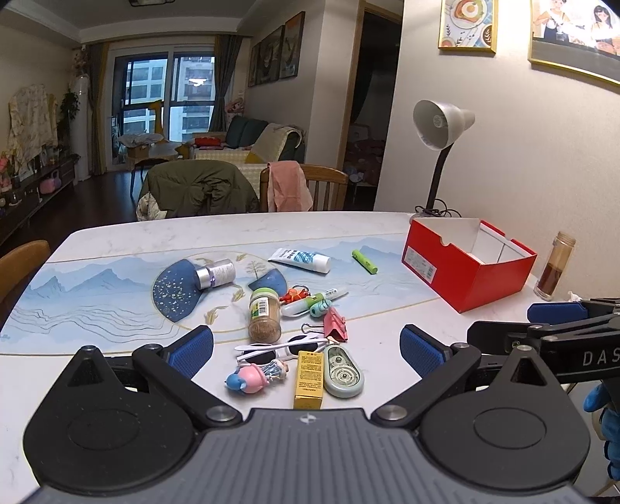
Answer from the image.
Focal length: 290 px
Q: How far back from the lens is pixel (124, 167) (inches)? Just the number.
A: 163.8
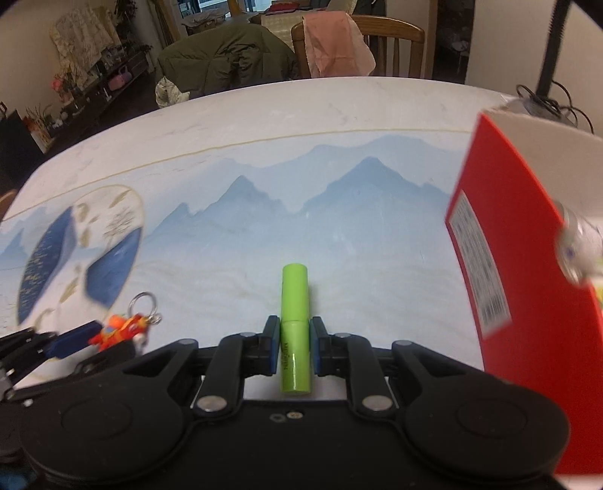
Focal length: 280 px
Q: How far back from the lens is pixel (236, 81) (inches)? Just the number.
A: 38.8
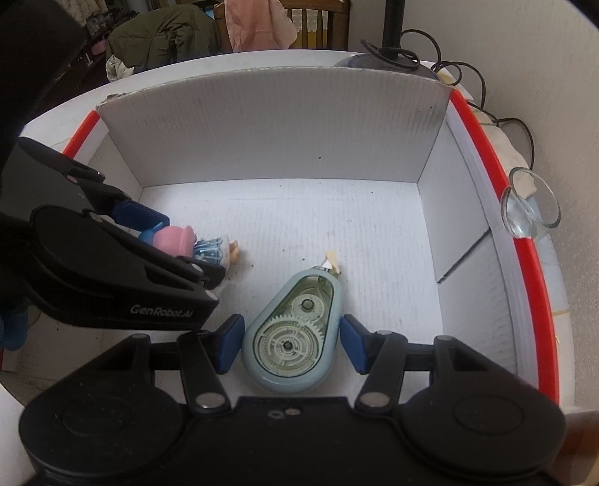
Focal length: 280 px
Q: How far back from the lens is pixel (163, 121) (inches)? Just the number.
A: 7.4
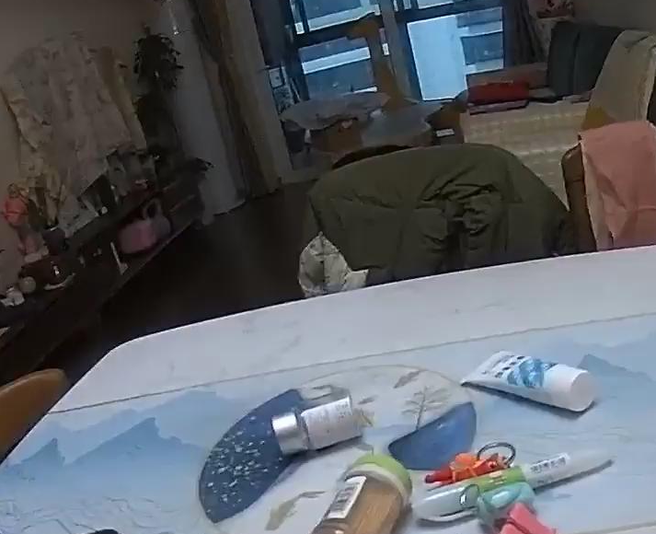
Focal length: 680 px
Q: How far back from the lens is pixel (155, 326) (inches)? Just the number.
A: 136.4
